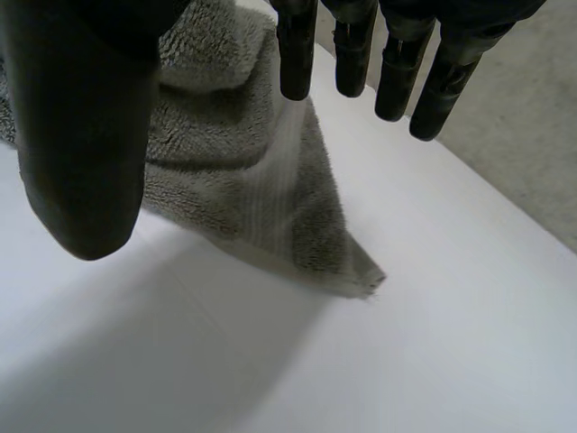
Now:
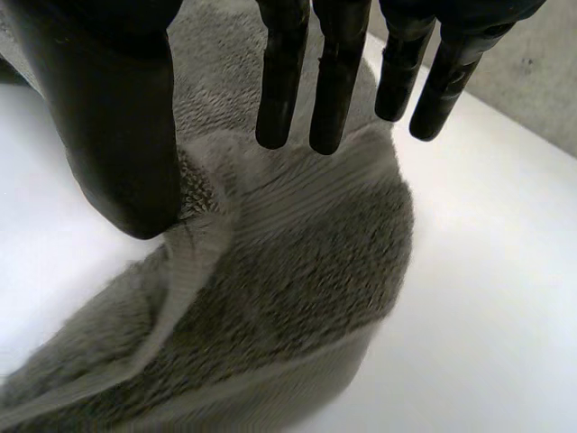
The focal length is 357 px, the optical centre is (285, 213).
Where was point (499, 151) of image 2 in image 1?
[421, 171]
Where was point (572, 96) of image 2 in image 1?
[488, 125]
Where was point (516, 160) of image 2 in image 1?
[435, 181]
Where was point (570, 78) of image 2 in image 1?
[487, 108]
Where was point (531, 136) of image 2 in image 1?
[452, 158]
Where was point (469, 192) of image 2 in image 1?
[388, 211]
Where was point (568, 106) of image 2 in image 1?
[484, 134]
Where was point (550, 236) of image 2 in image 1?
[455, 257]
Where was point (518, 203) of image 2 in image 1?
[432, 223]
